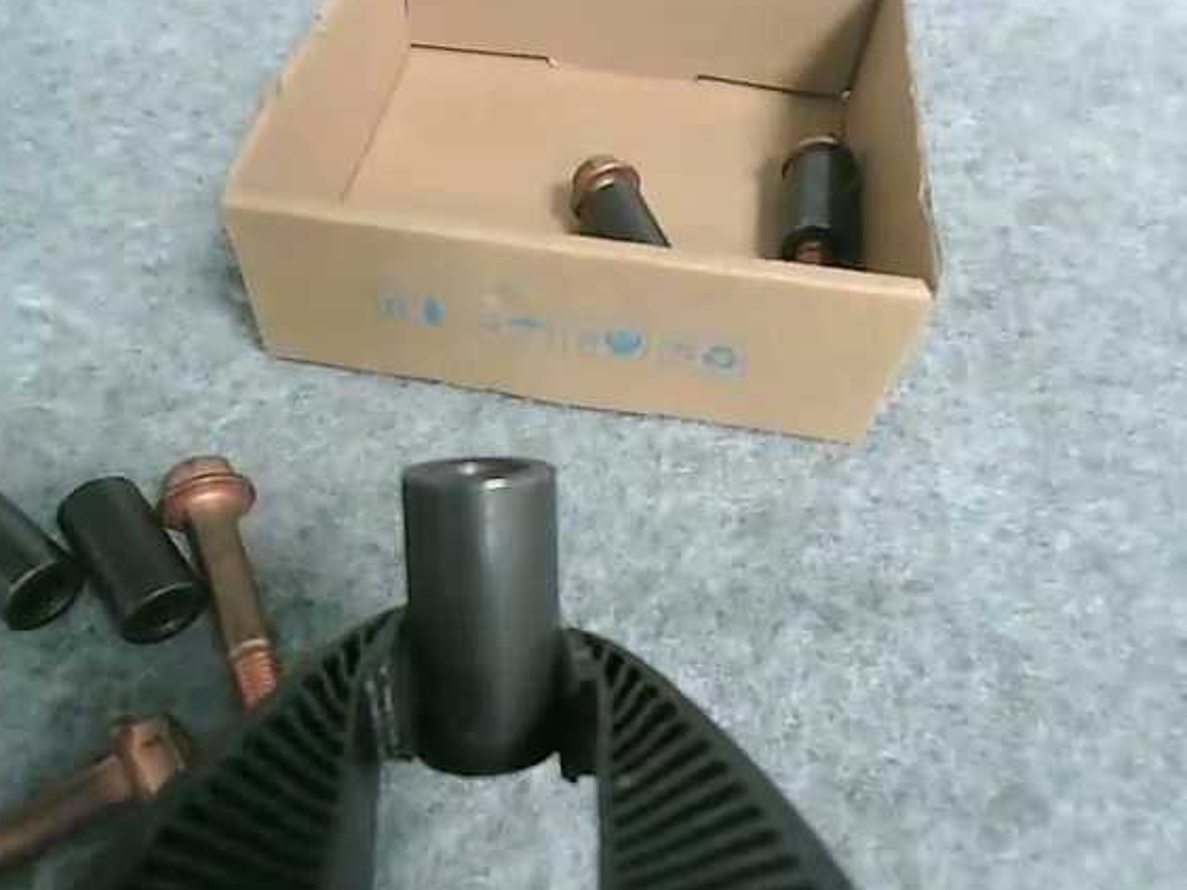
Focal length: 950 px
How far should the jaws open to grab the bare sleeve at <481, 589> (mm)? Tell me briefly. Edge to edge, the bare sleeve at <481, 589> spans 19mm.
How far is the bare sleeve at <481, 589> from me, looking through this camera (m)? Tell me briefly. Relative to the camera, the bare sleeve at <481, 589> sits at a depth of 0.112m.
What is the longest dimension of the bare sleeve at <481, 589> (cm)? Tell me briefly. At full length, the bare sleeve at <481, 589> measures close to 3.8cm.
